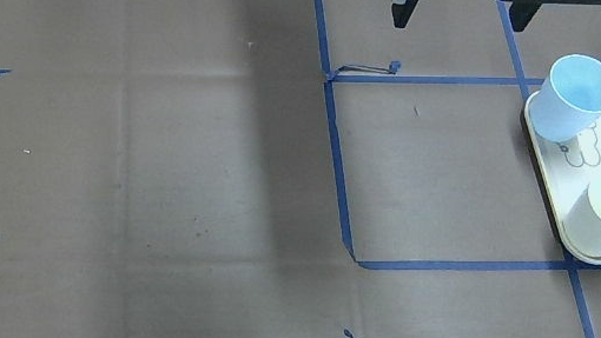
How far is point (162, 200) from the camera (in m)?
0.89
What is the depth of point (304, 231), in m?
0.88
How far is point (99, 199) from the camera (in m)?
0.89
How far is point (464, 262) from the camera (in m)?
0.88
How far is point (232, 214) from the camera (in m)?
0.89
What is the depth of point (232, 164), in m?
0.92
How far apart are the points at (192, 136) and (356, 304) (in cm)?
26.0
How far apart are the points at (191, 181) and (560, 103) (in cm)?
41.6
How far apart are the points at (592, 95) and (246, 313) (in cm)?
46.5
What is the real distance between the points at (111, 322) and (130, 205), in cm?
13.0
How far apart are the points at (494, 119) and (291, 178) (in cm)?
25.9
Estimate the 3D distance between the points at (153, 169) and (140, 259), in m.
0.11
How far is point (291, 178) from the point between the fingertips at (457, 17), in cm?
32.9
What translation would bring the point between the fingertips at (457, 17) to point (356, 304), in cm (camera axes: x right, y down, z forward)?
-3.4, 26.2, 21.5
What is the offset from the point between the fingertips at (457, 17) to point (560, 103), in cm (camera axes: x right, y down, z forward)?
20.5, 5.2, 27.9
